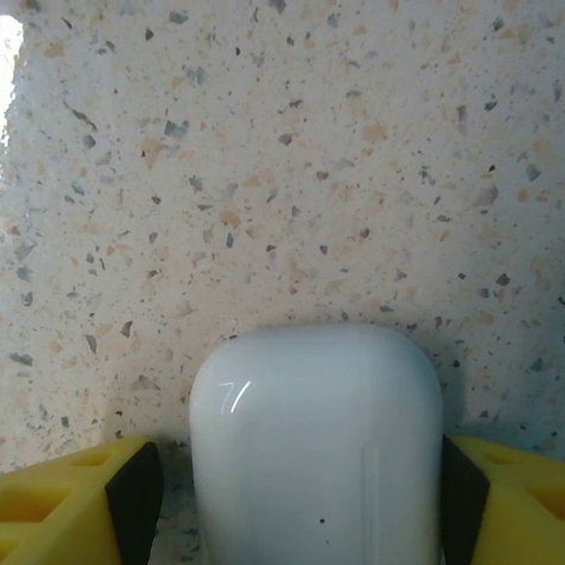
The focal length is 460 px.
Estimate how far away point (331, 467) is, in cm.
7.4
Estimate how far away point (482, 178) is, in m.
0.090
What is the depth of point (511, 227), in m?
0.091
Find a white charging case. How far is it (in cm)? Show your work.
Location: (317, 418)
Edge pixels: (192, 444), (440, 444)
Apparent size = 440 - 192 = 248 px
Actual size ≈ 4.3 cm
Depth = focal length · actual size / apparent size = 460 · 4.3 / 248 = 8.0 cm
